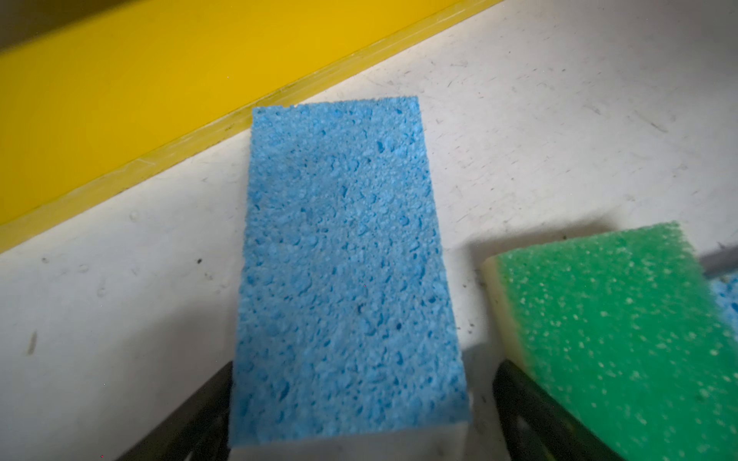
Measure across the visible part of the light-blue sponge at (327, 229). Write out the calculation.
Physical size ≈ 12.5 cm
Endpoints: (314, 103), (350, 435)
Size in pixels = √((350 − 314)² + (435 − 103)²) = 334 px
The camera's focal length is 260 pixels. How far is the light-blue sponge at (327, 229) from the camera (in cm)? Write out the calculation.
Distance from the camera = focal length × physical size / size in pixels = 260 × 12.5 / 334 = 9.7 cm
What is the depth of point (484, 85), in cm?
13.9
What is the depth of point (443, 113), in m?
0.134
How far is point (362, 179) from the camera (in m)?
0.111
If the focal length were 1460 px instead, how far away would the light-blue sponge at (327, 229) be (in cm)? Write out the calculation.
Distance from the camera = focal length × physical size / size in pixels = 1460 × 12.5 / 334 = 54.6 cm
